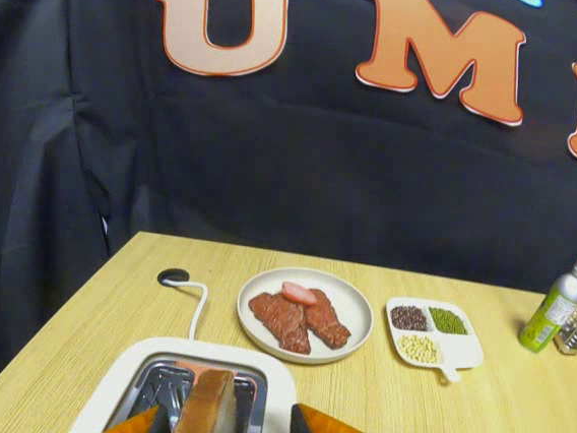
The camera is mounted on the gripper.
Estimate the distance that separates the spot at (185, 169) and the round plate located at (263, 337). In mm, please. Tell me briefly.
Roughly 534 millimeters in a straight line.
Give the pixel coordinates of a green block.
This photo doesn't show any green block.
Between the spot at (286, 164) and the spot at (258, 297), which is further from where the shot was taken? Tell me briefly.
The farther one is the spot at (286, 164).
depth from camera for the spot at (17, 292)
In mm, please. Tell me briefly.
It's 616 millimeters away.
